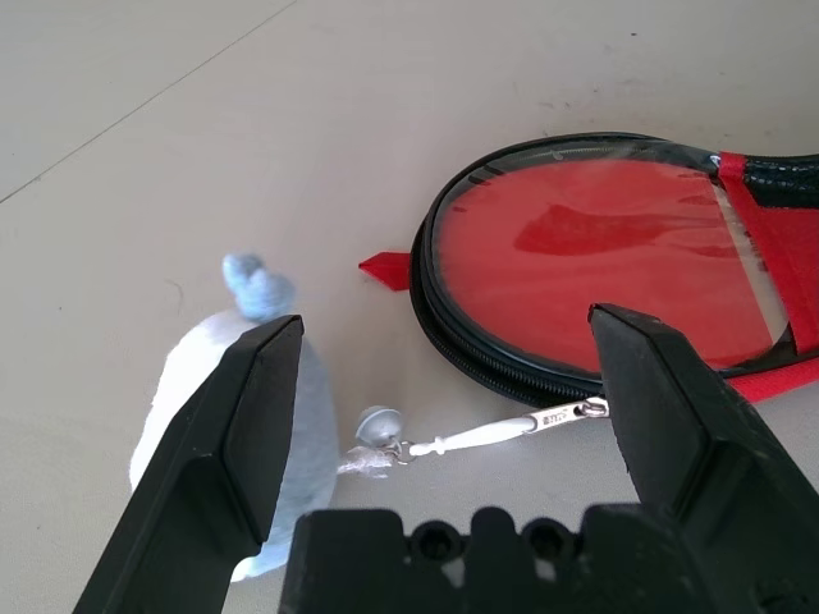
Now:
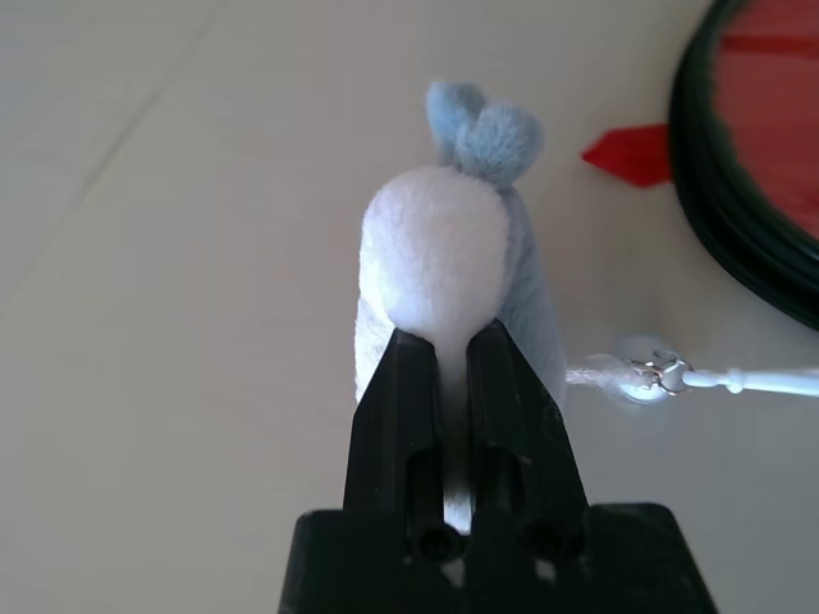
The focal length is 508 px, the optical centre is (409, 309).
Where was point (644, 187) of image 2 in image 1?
[397, 290]
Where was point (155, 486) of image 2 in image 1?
out of view
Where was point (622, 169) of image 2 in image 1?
[383, 278]
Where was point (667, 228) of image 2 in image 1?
[405, 318]
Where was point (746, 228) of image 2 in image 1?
[442, 317]
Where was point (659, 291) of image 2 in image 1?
[394, 356]
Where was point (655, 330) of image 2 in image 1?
[387, 381]
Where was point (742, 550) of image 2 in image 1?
hidden
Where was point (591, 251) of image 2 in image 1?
[355, 328]
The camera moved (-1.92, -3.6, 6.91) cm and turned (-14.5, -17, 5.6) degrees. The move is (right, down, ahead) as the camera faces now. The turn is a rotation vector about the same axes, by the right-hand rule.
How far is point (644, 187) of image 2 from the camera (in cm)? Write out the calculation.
Match in image 1: (397, 290)
Lens distortion: small
Corrected for the turn = (397, 290) rotated by (14.5, 17, -5.6) degrees = (546, 147)
Parallax in x = 546 - 644 = -98 px
Pixels from centre = 546 - 409 = 137 px
Depth = (focal length * move right - pixels from centre * move ahead) / parallax = (508 * (-1.92) - 137 * 6.91) / (-98) = (-975.36 - 946.67) / (-98) = -1922.03 / (-98) = 19.6 cm
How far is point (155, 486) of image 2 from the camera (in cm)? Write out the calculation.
Match in image 1: out of view, so can't triangulate
Depth ≈ 21.1 cm
